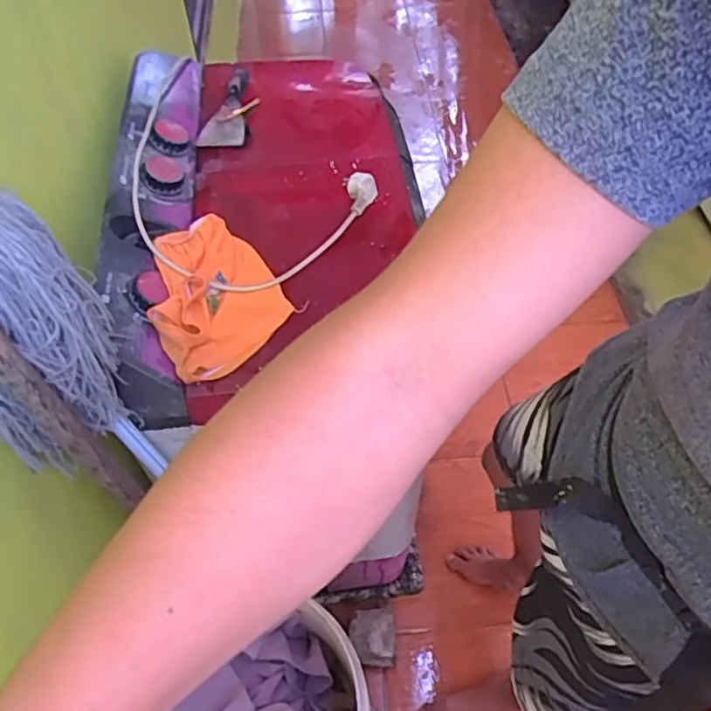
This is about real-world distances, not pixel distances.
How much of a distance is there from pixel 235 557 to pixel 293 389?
6.2 cm

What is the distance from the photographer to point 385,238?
860 millimetres

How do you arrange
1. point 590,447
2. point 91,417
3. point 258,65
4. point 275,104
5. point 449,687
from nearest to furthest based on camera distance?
point 590,447 < point 91,417 < point 275,104 < point 258,65 < point 449,687

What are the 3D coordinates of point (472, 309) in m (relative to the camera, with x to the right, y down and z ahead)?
(0.042, -0.016, 0.225)

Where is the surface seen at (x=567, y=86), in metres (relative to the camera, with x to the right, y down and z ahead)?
(0.069, -0.088, 0.208)

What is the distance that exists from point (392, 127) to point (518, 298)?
887 mm

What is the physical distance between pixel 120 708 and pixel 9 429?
44.6cm

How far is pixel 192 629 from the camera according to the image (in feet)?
0.724

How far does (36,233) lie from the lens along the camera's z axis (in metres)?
0.554

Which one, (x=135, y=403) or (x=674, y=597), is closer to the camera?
(x=674, y=597)

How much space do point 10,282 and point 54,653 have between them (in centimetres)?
39.4

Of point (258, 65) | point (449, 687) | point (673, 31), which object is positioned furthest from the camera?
point (449, 687)

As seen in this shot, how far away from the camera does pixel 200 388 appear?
724 mm

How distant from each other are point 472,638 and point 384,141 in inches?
40.83

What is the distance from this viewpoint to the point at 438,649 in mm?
1365

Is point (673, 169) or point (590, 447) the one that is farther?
point (590, 447)

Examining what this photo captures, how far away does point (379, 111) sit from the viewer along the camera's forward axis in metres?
1.072

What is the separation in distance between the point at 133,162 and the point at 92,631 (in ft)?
2.686

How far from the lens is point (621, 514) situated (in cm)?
48.5

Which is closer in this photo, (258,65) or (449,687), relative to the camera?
(258,65)

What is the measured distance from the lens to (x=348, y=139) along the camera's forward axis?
1003 mm

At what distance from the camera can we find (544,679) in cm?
70.5

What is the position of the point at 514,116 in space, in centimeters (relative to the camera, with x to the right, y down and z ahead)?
(5.6, -8.3, 22.2)
